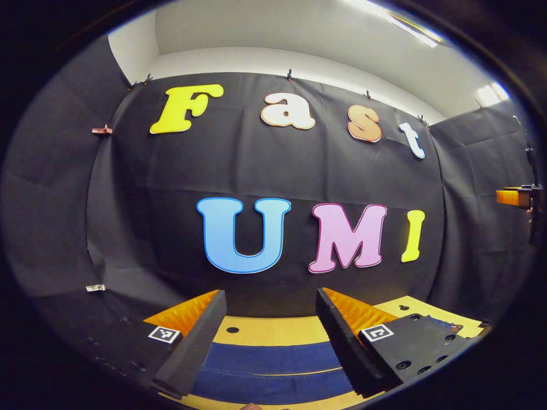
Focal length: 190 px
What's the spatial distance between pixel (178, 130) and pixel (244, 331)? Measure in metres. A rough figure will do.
0.94 m.
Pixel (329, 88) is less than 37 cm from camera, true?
No.
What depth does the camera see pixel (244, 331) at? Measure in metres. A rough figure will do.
0.59 m.
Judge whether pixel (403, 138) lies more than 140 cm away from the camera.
No.
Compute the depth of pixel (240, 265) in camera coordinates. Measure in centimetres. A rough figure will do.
58 cm.
